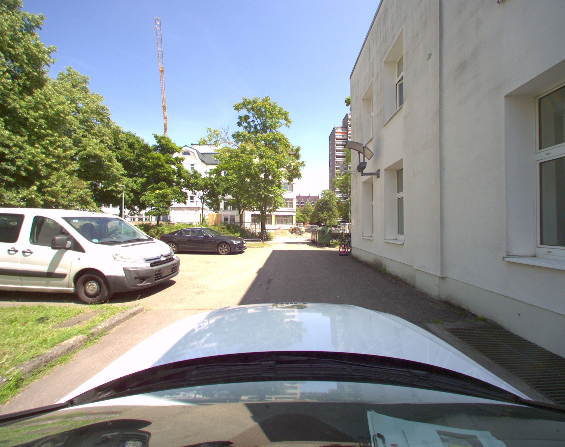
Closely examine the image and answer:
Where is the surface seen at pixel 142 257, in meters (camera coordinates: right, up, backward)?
(-3.06, -0.74, -4.49)

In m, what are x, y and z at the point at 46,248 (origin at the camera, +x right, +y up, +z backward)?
(-4.78, -0.52, -4.22)

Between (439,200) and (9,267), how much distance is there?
8680 millimetres

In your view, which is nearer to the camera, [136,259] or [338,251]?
[136,259]

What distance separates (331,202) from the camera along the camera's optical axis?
61.9 metres

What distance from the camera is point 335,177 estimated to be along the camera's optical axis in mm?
22039

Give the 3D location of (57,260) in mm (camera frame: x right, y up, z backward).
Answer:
(-4533, -742, -4176)

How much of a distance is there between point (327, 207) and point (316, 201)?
3844 mm

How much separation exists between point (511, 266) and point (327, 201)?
202 ft

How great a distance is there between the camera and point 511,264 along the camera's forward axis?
288cm

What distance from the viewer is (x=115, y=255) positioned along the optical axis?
4.26 m

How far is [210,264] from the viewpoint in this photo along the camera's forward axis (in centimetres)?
825

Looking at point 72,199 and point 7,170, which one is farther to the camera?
point 72,199

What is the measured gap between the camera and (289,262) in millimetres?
8557

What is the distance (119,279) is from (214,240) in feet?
21.8

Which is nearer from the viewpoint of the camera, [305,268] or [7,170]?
[305,268]

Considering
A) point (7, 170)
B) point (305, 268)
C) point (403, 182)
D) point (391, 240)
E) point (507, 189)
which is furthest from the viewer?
point (7, 170)

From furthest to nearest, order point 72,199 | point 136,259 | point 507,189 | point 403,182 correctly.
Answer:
point 72,199 → point 403,182 → point 136,259 → point 507,189

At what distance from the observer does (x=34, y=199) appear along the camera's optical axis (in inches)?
374

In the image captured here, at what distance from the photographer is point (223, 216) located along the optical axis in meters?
53.8

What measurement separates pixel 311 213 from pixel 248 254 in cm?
5318

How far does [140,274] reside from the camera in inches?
172

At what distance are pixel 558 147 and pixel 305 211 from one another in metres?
70.0
